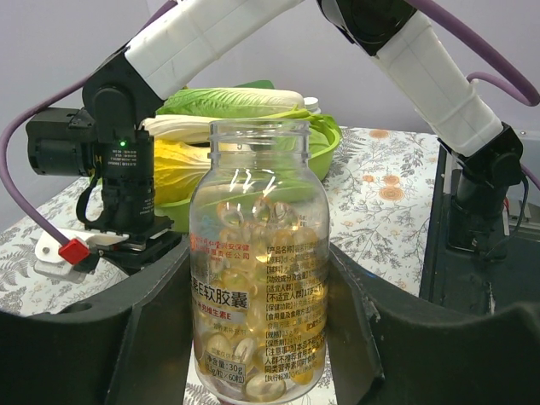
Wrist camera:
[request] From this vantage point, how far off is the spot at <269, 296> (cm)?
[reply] about 10.2 cm
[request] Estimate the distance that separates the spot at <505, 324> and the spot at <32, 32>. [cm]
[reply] about 80.9 cm
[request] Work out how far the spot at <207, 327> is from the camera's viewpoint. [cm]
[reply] about 10.9 cm
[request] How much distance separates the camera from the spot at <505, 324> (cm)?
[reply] about 3.8 cm
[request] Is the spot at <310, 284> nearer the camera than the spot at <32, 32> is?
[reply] yes
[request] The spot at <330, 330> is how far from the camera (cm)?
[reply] about 11.4 cm
